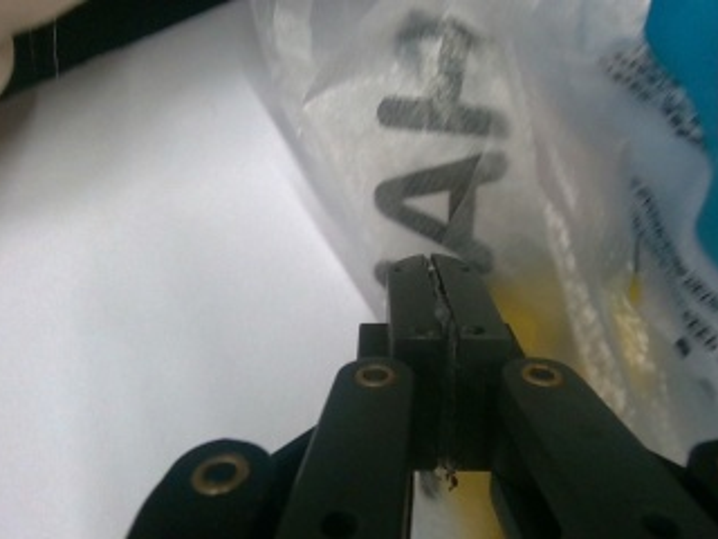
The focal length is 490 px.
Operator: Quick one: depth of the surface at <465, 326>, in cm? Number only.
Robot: 8.0
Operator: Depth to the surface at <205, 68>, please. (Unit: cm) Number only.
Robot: 18.5
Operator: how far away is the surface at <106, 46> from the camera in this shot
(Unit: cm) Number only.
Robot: 20.6
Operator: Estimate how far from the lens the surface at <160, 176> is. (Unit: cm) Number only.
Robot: 16.2
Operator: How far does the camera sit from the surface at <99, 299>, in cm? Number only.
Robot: 14.4
